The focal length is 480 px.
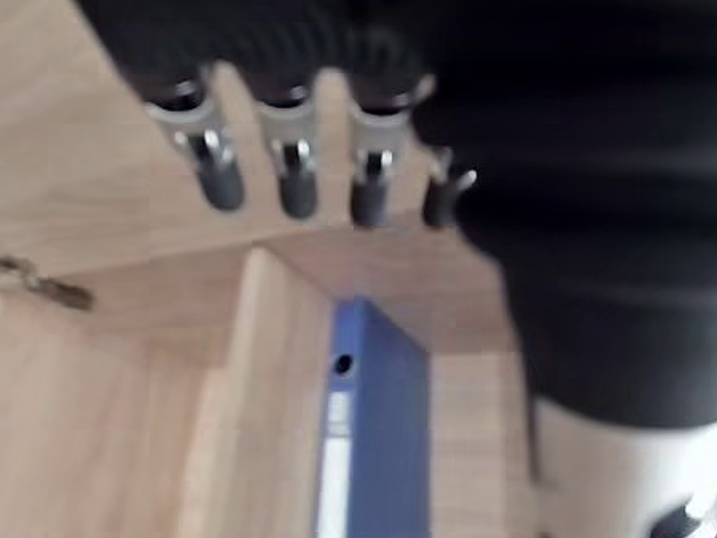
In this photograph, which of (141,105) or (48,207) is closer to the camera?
(141,105)

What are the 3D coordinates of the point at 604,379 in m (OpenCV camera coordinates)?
(0.037, 0.016, 0.070)

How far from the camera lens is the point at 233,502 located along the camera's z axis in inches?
13.16

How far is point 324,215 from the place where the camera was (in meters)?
0.34

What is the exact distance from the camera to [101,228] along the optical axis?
0.41m

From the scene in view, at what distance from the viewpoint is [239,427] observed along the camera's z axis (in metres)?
0.35

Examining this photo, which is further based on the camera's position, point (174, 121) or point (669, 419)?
point (174, 121)

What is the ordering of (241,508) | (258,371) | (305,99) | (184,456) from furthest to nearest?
(184,456)
(258,371)
(241,508)
(305,99)

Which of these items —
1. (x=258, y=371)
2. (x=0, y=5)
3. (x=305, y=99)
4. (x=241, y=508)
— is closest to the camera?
(x=305, y=99)

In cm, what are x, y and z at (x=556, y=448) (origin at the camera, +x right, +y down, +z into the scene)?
(3.6, 3.2, 8.4)

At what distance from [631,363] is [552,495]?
0.138ft

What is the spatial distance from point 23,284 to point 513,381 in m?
0.57

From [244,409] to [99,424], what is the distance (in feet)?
1.27

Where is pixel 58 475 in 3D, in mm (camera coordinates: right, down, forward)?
(-368, 253, 578)

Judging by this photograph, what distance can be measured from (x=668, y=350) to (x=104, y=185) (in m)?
0.38

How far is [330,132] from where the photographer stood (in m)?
0.28

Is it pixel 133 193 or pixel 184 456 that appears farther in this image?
pixel 184 456

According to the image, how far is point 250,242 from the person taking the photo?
385 mm

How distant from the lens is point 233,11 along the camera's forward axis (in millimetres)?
75

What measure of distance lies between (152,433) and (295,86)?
71.9 cm

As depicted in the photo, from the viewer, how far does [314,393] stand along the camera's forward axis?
0.45 meters

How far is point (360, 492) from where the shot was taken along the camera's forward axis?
0.42m

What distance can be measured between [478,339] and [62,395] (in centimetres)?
52.0
